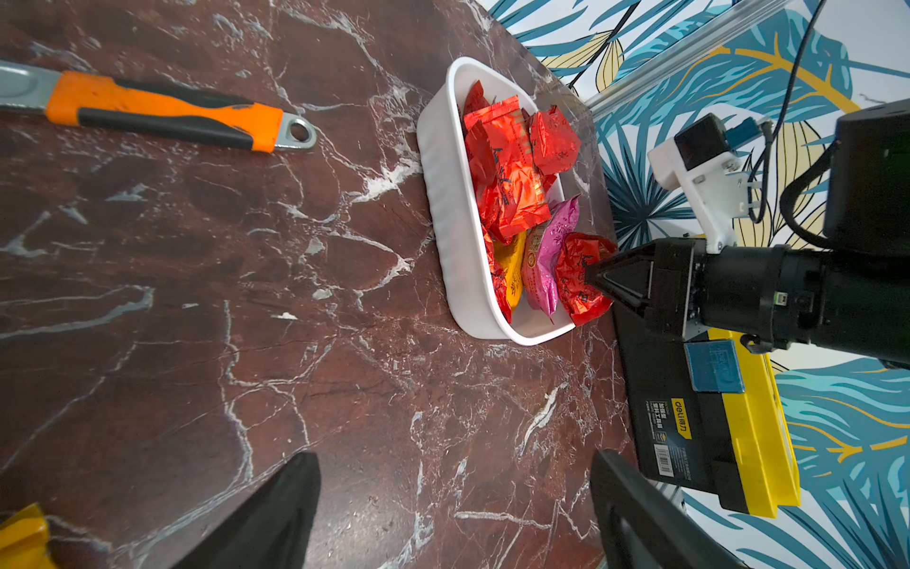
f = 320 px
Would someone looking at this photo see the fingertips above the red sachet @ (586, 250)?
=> No
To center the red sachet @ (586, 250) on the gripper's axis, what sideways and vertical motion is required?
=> Right: 12.6 centimeters, down: 2.3 centimeters
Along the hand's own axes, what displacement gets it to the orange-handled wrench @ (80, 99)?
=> Left: 17.3 centimeters, up: 9.2 centimeters, forward: 10.5 centimeters
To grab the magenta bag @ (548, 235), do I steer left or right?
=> Right
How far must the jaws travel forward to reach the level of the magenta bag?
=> 23.7 centimeters
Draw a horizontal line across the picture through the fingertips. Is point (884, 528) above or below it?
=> Below
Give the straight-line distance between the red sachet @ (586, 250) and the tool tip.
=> 25.5 centimeters
